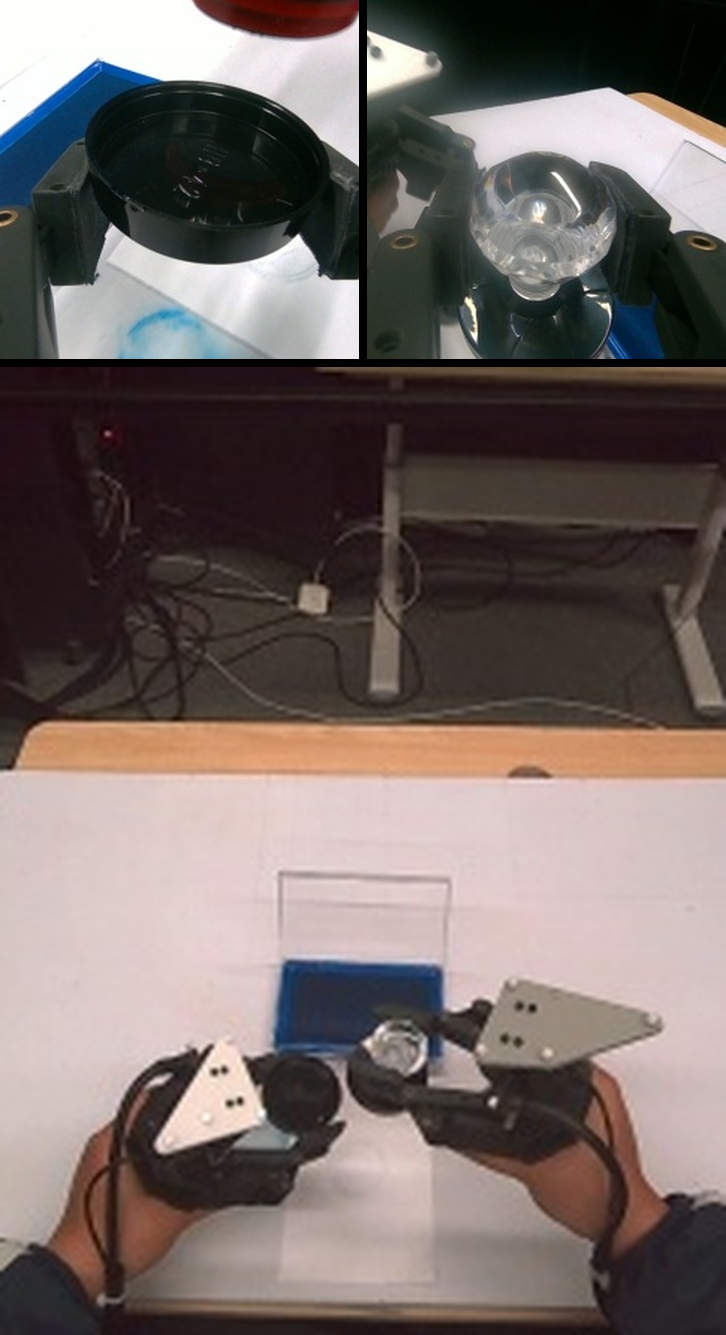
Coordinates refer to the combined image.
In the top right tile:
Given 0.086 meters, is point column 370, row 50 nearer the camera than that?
No.
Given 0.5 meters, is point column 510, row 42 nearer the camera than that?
No.
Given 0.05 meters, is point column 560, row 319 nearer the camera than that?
No.
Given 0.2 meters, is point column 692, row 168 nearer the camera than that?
No.
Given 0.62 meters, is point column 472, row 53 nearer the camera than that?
No.
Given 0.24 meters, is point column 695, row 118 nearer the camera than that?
No.
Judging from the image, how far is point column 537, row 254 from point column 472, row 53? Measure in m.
~1.133 meters.
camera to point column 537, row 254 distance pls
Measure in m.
~0.077 meters.
